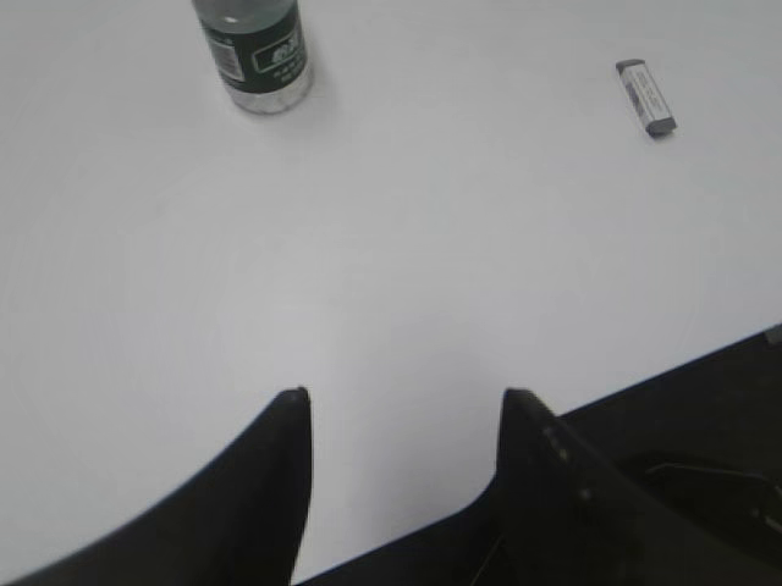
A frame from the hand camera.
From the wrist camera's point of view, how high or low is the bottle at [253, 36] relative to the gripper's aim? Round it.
0.08m up relative to the gripper axis.
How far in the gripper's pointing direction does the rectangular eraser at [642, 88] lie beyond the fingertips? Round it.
0.32m ahead.
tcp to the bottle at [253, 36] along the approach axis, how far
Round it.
0.26m ahead.
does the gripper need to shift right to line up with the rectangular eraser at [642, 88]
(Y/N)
Y.
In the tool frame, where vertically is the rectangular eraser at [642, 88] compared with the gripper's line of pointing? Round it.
Just 0.05m up.
